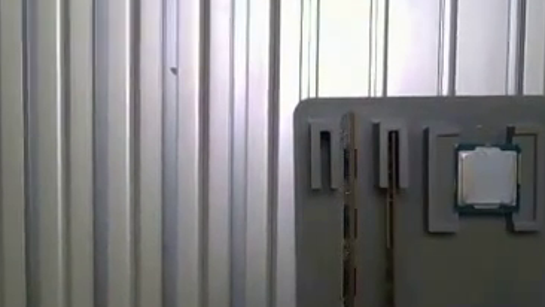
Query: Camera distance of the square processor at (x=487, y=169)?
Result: Approximately 0.317 metres.
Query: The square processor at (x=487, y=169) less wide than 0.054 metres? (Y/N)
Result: Y
